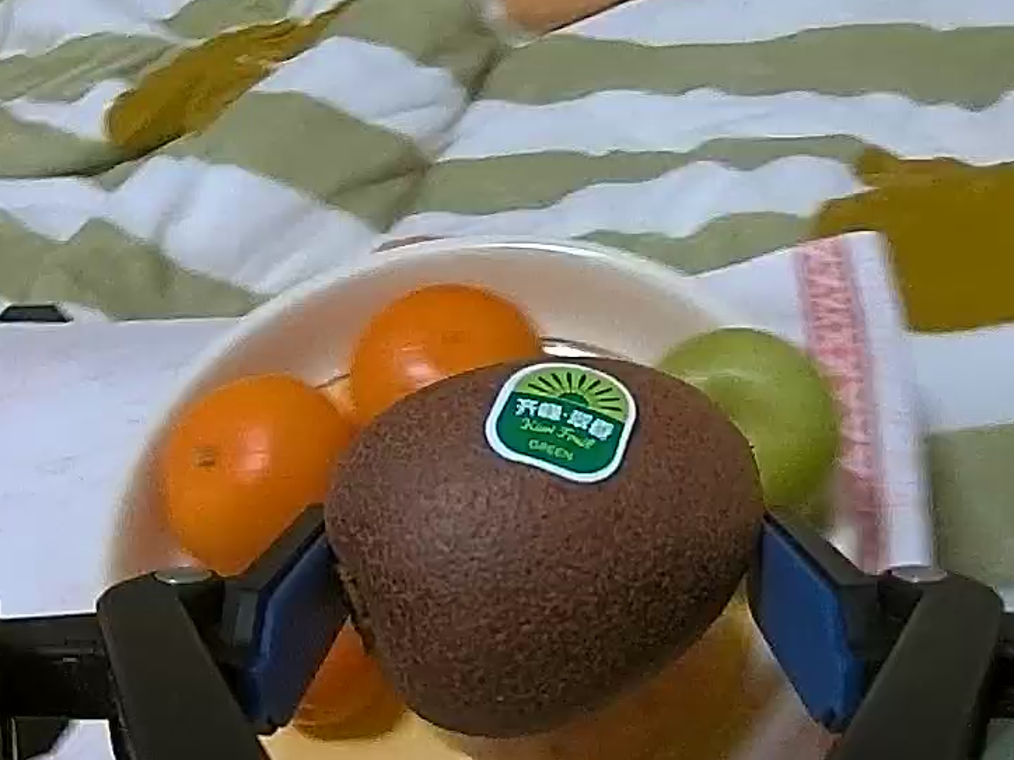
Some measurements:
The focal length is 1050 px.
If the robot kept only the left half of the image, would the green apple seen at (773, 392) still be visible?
No.
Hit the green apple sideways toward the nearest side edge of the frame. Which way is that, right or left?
Right.
